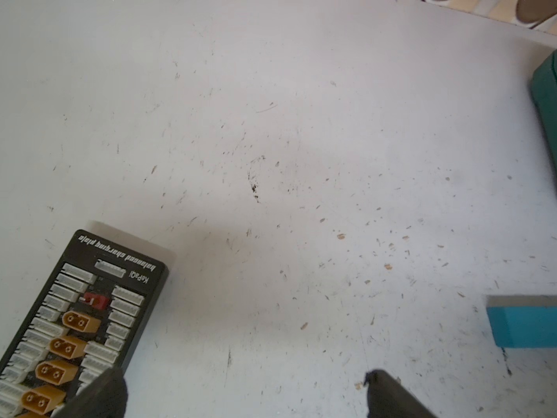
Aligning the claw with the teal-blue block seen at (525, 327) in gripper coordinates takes 22 centimeters right and 7 centimeters down.
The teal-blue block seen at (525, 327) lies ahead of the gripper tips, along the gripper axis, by 9 centimeters.
